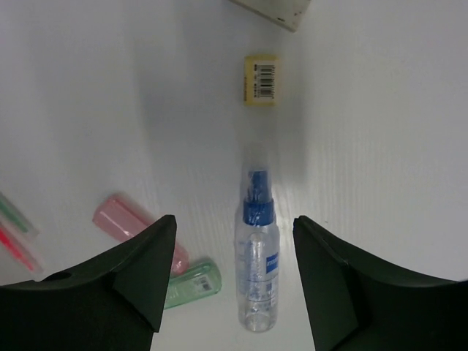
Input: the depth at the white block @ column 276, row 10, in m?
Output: 0.18
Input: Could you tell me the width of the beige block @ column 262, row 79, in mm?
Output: 20
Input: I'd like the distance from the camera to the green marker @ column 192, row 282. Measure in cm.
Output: 24
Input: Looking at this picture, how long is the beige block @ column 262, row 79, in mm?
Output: 33
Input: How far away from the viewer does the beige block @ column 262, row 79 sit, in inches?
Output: 7
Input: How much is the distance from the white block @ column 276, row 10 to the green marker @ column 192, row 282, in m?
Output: 0.21
